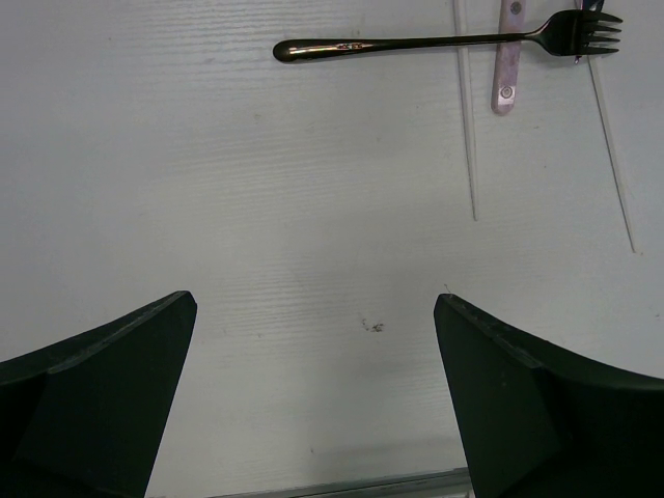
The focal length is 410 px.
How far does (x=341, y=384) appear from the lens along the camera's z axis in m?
0.302

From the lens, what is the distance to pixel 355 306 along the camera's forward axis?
284mm

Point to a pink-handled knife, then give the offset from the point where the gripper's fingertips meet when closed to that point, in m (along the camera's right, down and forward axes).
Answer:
[506,62], offset (0.113, -0.133, 0.093)

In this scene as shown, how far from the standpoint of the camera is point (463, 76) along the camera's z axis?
0.243 metres

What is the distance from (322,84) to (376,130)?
4.2 centimetres

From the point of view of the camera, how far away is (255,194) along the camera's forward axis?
258 mm

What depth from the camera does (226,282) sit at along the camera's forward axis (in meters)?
0.274

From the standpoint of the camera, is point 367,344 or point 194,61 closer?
point 194,61

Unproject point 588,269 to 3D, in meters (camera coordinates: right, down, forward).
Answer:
(0.186, 0.010, 0.286)

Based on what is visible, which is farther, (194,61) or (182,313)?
(194,61)

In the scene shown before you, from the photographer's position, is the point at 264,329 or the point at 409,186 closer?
the point at 409,186

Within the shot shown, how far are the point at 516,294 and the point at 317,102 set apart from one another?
0.190m

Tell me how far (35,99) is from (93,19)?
5.8 centimetres

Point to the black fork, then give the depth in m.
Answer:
(446, 44), 0.236 m

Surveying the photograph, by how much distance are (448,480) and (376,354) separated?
137 millimetres

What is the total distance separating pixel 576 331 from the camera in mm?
300

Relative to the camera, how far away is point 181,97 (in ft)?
0.786

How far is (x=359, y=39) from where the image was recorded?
0.767 feet

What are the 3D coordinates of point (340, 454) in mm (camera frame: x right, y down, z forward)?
(10, 158, 321)
